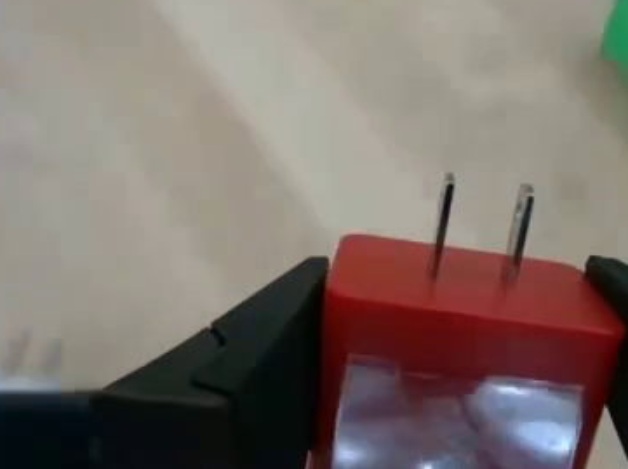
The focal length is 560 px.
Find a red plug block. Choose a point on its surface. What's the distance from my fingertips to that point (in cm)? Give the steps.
Where the fingertips would meet: at (452, 277), depth ≈ 10.9 cm
Red plug block: at (474, 334), depth ≈ 7.9 cm
Forward = object depth − fingertip depth = 7.9 − 10.9 = -3.0 cm
Right of the fingertips ≈ 0.0 cm
Down from the fingertips ≈ 0.3 cm
Total distance = √(forward² + right² + down²) = √((-3.0)² + 0.0² + 0.3²) = 3.0 cm
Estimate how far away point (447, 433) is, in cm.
8.2
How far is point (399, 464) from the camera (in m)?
0.083
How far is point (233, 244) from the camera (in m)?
0.227
